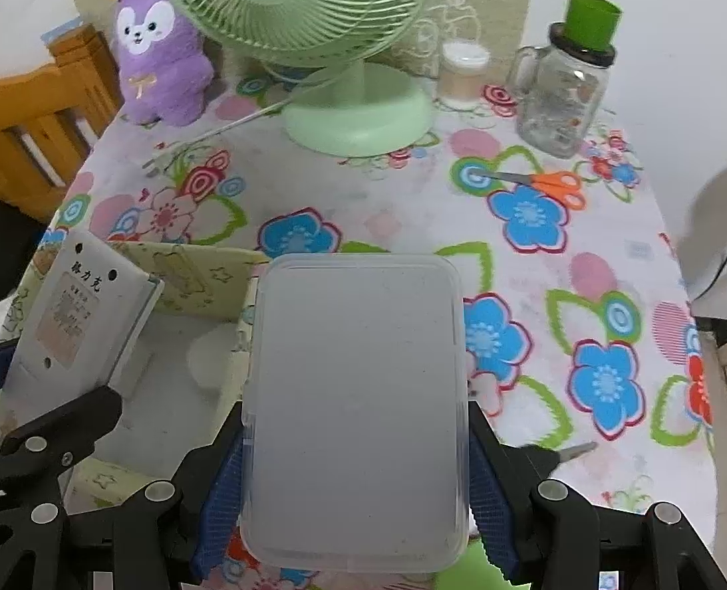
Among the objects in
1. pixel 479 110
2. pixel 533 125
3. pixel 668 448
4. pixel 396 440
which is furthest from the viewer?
pixel 479 110

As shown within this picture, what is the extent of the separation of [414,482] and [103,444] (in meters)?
0.28

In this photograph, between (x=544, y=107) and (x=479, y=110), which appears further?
(x=479, y=110)

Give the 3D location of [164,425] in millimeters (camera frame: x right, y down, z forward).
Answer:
(-149, 97, 270)

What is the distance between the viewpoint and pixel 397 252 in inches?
13.70

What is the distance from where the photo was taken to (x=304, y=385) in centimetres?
9.7

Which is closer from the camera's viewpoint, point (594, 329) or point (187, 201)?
point (594, 329)

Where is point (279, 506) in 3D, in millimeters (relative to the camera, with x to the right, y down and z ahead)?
(-21, 52, 90)

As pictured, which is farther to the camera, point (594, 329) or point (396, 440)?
point (594, 329)

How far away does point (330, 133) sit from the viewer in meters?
0.41

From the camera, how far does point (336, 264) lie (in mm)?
106

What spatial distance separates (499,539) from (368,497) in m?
0.03

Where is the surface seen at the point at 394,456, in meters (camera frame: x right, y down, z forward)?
(0.008, 0.038, 0.092)

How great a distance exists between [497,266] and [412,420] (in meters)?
0.27

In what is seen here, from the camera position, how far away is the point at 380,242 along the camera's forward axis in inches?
13.88

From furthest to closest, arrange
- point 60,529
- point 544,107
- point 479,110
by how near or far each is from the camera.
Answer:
point 479,110 → point 544,107 → point 60,529

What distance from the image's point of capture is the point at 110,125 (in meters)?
0.47

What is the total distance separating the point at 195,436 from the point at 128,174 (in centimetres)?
32.6

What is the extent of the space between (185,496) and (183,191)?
1.274ft

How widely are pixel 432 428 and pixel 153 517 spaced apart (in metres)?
0.07

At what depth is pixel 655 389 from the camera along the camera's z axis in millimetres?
280

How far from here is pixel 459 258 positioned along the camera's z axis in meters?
0.34

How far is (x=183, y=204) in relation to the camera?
0.38 metres
